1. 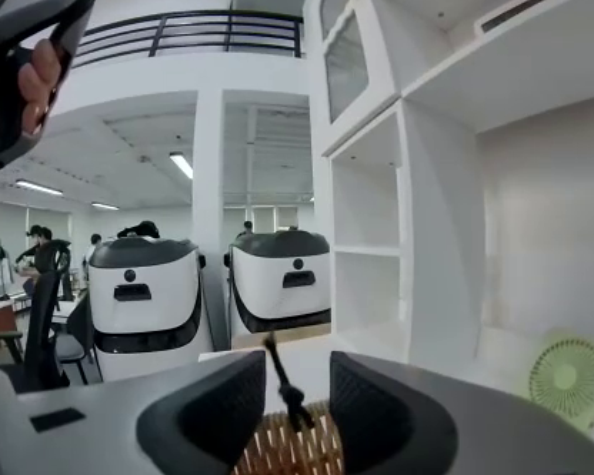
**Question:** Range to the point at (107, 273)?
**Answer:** 73.1 cm

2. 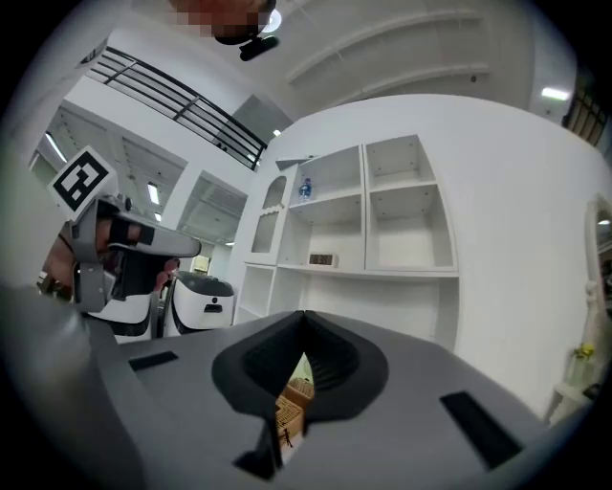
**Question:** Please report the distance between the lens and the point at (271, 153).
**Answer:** 208.2 cm

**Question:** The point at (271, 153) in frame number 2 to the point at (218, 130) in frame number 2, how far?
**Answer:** 108.1 cm

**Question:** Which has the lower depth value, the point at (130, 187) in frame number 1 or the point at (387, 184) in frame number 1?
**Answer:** the point at (387, 184) in frame number 1

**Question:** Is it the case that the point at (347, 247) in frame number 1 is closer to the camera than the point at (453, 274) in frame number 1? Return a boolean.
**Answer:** false

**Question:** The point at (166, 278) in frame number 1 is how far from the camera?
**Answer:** 84.1 cm

